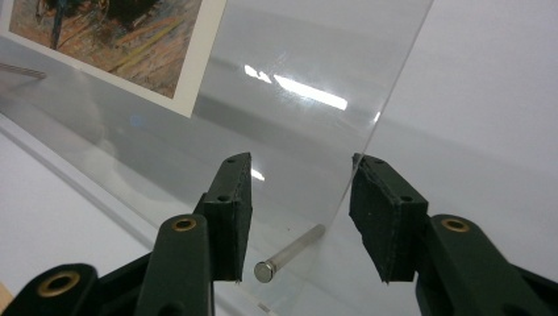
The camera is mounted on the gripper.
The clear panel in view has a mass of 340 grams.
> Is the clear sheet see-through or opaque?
See-through
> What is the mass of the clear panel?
The clear panel has a mass of 340 grams.
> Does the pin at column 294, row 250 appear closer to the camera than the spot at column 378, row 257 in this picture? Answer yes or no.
no
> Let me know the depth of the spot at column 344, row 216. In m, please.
0.18 m.
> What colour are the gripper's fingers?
Black
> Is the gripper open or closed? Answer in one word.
Open
